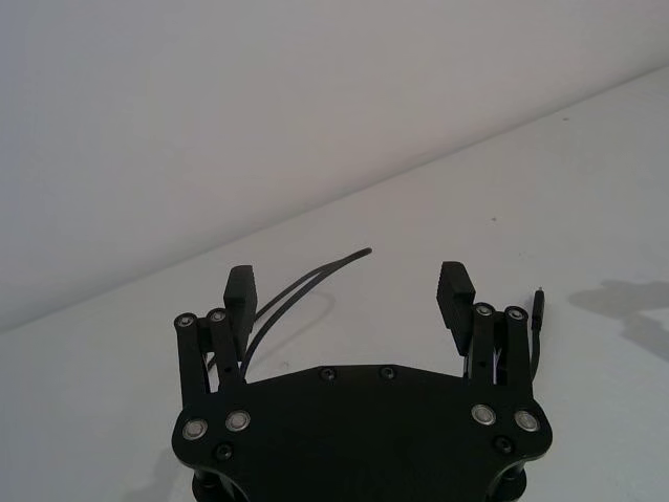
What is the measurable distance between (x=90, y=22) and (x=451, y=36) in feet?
1.355

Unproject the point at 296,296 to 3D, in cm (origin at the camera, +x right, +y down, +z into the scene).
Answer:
(-4.1, 4.9, 44.7)

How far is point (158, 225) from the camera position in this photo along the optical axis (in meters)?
0.521

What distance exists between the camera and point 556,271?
1.251 feet

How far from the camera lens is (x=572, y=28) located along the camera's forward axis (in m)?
0.618

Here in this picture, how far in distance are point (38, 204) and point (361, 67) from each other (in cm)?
40.7

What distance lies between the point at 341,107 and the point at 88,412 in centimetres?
45.1

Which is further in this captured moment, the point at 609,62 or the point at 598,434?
the point at 609,62

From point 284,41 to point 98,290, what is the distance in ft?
1.240

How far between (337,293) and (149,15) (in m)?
0.333

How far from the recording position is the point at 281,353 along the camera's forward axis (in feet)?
1.300

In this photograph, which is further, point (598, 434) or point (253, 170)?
point (253, 170)

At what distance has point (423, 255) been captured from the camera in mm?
448

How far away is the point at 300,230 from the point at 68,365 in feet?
1.035

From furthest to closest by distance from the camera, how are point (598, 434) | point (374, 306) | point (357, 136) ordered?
1. point (357, 136)
2. point (374, 306)
3. point (598, 434)

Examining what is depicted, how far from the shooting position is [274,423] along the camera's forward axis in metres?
0.113

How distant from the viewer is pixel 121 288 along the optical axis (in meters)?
0.539

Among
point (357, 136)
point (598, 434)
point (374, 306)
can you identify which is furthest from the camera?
point (357, 136)

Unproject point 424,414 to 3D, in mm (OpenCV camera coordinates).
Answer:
(25, 46, 115)

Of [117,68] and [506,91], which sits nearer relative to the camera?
[117,68]

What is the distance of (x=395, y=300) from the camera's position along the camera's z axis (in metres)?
0.408

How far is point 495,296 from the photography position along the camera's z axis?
376mm

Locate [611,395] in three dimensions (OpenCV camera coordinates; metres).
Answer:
(0.193, 0.101, 0.285)
